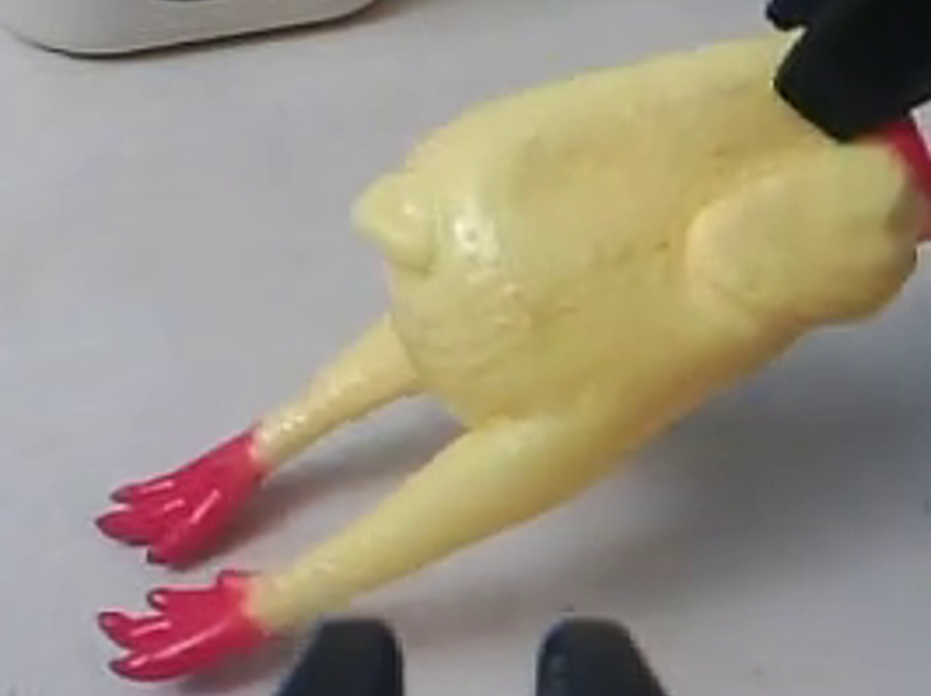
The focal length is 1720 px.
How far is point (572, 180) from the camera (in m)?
0.36
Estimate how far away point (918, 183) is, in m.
0.36
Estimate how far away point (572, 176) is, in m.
0.36
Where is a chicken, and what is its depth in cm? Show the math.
Location: (607, 239)
Opposite edges: (382, 179), (573, 493)
Span in the image = √((573 - 382)² + (493 - 179)²) = 368 px
Physical span ≈ 8.1 cm
Distance = focal length × physical span / span in the image = 1720 × 8.1 / 368 = 37.9 cm
